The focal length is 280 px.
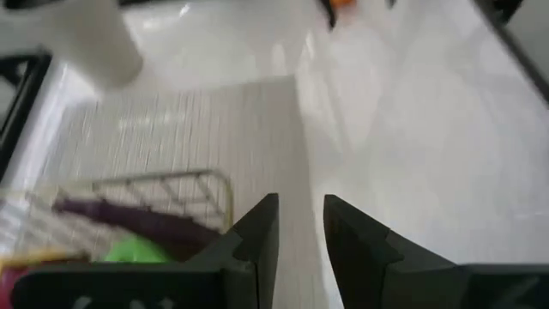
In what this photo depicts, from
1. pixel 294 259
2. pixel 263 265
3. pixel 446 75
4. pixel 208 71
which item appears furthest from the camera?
pixel 208 71

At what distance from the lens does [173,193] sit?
33.4 centimetres

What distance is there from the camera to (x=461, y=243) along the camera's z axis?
0.890ft

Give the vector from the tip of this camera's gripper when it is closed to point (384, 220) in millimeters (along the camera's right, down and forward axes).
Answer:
(103, 47, 182)

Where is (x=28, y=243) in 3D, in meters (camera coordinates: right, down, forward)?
(-0.294, 0.102, 0.326)

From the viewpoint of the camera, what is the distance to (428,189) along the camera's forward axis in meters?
0.301

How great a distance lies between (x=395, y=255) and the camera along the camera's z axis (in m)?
0.061

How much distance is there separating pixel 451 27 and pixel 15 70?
2.286ft

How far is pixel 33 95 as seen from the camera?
441mm

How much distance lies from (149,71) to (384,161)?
37.7 cm

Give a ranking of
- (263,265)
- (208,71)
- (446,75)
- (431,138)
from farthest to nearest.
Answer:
1. (208,71)
2. (446,75)
3. (431,138)
4. (263,265)

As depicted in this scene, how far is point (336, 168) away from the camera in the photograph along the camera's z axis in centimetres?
32.5

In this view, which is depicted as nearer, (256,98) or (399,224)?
(399,224)

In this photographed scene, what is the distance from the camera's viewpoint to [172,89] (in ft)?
1.364

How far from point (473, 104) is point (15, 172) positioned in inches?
24.09

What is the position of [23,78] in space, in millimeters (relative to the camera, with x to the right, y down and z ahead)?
(-411, -127, 446)

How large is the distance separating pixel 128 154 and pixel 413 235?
1.177 feet

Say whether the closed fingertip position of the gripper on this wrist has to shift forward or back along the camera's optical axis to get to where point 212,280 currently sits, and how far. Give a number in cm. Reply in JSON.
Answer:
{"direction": "back", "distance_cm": 7.4}

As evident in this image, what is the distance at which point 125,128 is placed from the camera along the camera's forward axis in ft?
1.288

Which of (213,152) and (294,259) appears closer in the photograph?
(294,259)

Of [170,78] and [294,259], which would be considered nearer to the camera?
[294,259]

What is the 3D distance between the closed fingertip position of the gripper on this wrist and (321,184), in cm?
21.3

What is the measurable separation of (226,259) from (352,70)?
15.00 inches

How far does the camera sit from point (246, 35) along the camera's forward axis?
45.2 cm

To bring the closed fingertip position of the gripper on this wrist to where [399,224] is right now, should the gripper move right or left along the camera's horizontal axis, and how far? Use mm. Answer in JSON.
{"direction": "right", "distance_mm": 117}

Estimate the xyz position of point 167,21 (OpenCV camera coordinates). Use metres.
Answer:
(-0.196, -0.242, 0.494)

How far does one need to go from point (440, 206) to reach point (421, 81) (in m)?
0.174
